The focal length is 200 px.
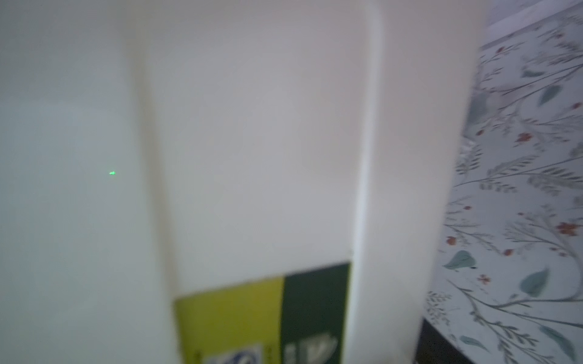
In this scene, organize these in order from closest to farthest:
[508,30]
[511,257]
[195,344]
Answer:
[195,344]
[511,257]
[508,30]

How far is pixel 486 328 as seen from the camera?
21.5cm

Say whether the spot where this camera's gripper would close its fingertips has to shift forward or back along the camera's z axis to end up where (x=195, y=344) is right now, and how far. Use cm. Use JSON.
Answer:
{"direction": "back", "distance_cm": 4.1}

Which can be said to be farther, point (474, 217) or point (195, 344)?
point (474, 217)

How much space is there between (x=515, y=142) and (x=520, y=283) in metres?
0.166

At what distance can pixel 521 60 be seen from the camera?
0.303 meters

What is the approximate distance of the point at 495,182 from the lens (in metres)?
0.264

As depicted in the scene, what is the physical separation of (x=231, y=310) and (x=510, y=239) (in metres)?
0.322

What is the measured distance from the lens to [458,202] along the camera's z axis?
0.935 ft

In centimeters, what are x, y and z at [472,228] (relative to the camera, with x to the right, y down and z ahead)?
(23.6, 6.0, 26.1)

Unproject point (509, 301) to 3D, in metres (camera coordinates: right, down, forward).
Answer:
(0.230, 0.119, 0.212)

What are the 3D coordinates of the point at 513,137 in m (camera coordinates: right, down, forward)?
(0.298, -0.050, 0.269)

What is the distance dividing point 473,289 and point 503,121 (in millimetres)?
221

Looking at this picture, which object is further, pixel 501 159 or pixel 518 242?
pixel 501 159

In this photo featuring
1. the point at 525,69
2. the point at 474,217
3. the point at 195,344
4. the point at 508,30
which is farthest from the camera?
the point at 508,30

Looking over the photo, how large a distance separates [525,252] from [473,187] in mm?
89

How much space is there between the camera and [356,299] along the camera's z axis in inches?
2.33

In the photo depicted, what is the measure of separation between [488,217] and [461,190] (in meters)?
0.047

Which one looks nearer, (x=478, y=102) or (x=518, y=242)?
(x=518, y=242)

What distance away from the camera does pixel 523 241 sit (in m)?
0.222

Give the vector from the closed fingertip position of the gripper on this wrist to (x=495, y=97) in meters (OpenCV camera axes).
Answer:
(0.313, -0.165, 0.213)

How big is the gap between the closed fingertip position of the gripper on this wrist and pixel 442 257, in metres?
0.274

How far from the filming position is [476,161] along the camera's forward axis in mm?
290

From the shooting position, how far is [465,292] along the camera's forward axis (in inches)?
9.41

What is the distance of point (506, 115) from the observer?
0.943 ft

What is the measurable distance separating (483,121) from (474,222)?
0.495 feet

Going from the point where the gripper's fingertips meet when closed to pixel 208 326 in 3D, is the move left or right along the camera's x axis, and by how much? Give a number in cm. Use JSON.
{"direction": "left", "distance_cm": 2.2}
